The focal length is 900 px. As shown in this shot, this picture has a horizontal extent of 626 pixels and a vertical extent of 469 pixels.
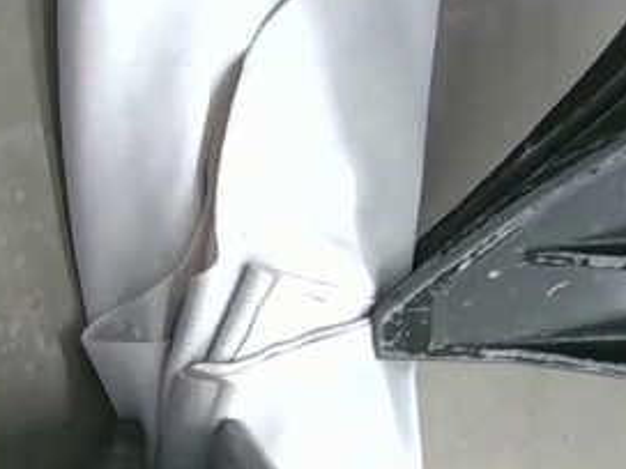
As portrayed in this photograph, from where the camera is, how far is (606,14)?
28.3 centimetres

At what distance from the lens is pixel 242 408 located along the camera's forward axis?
15.3 centimetres

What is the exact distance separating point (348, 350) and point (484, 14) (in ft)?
0.318

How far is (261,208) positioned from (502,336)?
0.060 metres

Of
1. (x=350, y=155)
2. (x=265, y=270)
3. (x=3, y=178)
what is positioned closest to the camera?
(x=3, y=178)

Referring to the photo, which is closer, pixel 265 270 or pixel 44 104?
pixel 44 104

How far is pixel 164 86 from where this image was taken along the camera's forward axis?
144mm

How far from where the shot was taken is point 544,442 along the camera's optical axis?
272 millimetres

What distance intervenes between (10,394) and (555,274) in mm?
106

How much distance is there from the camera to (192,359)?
0.146m

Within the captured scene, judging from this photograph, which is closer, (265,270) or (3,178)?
(3,178)

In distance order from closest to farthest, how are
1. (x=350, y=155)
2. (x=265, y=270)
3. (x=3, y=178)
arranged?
(x=3, y=178)
(x=265, y=270)
(x=350, y=155)

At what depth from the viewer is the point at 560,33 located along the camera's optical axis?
262 mm

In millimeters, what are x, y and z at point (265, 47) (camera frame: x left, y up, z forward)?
(9, 32, 159)

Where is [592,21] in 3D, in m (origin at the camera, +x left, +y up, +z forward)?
(-0.078, 0.059, 0.277)

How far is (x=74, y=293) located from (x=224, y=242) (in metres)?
0.027

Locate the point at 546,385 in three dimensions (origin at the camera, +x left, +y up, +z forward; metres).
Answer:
(-0.067, -0.044, 0.270)

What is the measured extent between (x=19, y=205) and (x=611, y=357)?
4.70 inches

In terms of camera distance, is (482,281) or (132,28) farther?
(482,281)

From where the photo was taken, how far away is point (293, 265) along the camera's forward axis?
0.540 ft

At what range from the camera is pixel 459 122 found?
0.735 ft

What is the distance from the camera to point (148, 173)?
0.464 feet

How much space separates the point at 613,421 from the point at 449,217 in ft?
0.507
